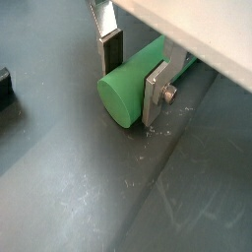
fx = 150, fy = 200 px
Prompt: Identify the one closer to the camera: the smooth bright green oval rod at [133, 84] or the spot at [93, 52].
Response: the smooth bright green oval rod at [133, 84]

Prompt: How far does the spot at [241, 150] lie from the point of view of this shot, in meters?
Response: about 0.098 m

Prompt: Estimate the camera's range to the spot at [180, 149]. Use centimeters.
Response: about 12.5 cm

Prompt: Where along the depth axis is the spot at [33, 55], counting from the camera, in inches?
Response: about 6.9 in

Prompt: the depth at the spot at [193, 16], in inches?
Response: about 2.6 in

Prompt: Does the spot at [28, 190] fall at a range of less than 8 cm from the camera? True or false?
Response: false

